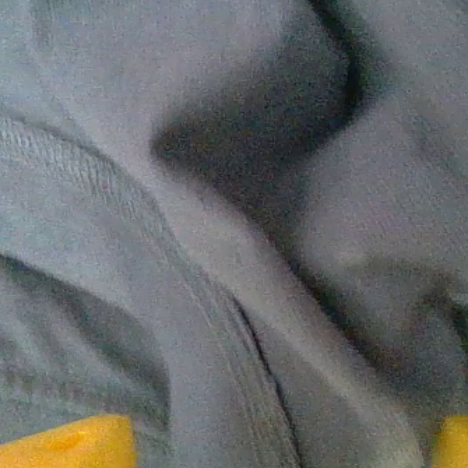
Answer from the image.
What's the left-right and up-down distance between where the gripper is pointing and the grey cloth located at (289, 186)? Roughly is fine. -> 0 cm right; 4 cm up.
